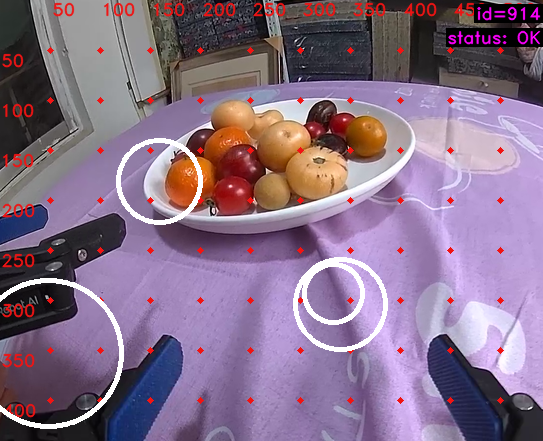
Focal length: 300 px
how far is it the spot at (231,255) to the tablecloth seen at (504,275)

Around 19.1 cm.

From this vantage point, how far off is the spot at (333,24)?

Around 109.6 cm.

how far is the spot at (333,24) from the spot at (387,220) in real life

Around 124.3 cm.

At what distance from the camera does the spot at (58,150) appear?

Around 111.9 cm.

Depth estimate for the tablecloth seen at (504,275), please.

Around 15.0 cm.

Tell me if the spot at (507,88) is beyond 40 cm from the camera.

Yes.

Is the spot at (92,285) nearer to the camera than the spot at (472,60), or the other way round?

The spot at (92,285).

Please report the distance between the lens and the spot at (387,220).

Around 21.4 cm.

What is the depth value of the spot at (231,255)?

Around 21.8 cm.

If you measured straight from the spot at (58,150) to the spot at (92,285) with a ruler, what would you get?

Around 128.4 cm.

